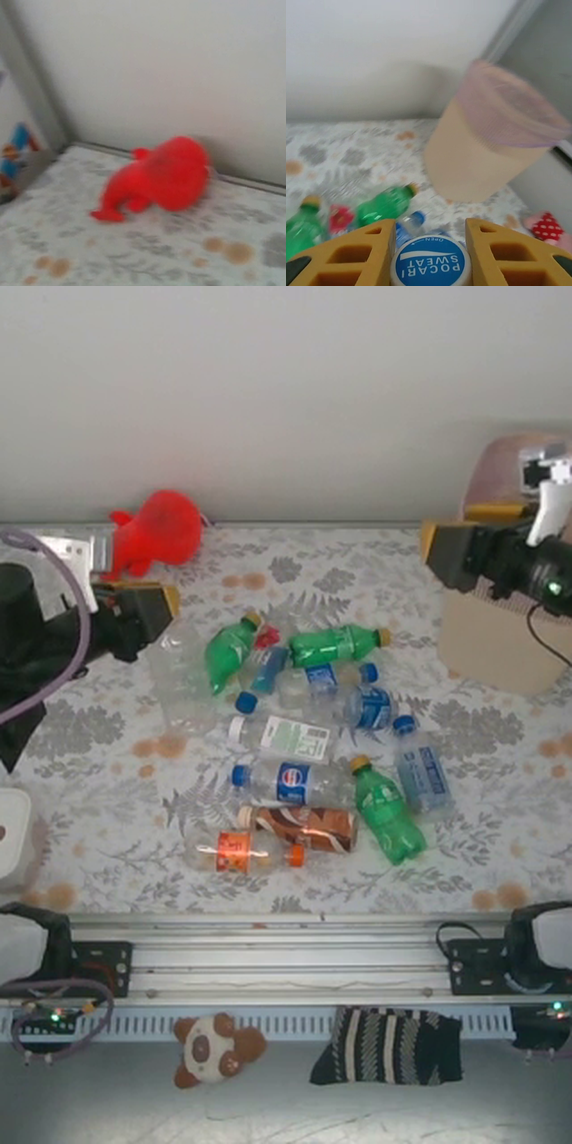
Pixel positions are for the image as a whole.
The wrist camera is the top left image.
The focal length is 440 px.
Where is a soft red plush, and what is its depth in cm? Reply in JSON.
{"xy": [160, 175], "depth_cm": 71.0}
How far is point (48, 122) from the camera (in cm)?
104.4
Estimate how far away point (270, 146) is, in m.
0.709
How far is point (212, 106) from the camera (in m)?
0.736
